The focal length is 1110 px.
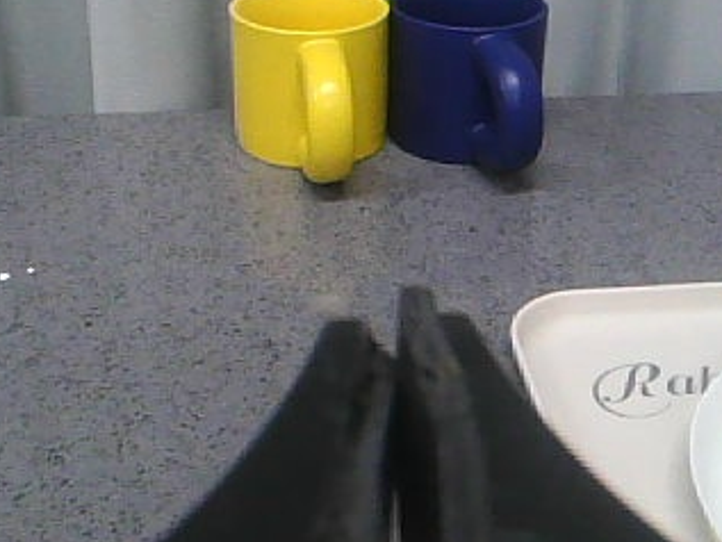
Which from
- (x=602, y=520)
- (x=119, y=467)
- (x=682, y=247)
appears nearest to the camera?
(x=602, y=520)

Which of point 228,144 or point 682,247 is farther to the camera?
point 228,144

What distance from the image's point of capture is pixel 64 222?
1.848 feet

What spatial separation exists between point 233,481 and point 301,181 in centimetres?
51.7

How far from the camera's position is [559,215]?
56.7 centimetres

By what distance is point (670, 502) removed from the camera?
1.293 feet

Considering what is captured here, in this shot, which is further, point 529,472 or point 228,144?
point 228,144

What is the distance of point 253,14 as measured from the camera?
2.052 feet

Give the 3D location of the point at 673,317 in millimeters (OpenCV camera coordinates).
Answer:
(134, 20, 484)

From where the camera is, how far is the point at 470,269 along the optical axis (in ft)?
1.72

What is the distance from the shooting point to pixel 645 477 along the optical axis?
0.40 metres

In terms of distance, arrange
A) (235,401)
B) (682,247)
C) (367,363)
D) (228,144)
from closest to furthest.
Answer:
(367,363) < (235,401) < (682,247) < (228,144)

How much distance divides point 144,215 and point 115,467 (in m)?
0.19

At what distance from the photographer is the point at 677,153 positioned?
0.63 m

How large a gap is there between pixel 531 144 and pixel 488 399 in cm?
48.3

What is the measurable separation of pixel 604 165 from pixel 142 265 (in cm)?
25.8

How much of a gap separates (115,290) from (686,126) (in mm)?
351

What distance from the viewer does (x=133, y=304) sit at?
50.2 cm

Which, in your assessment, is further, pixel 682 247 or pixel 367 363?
pixel 682 247

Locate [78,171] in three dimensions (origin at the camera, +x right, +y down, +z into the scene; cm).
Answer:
(-15.4, -5.4, 61.2)

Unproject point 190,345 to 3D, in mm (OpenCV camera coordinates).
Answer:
(-71, 30, 475)

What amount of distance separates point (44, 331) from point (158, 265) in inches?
2.60

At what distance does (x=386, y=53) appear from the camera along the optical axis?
602 millimetres
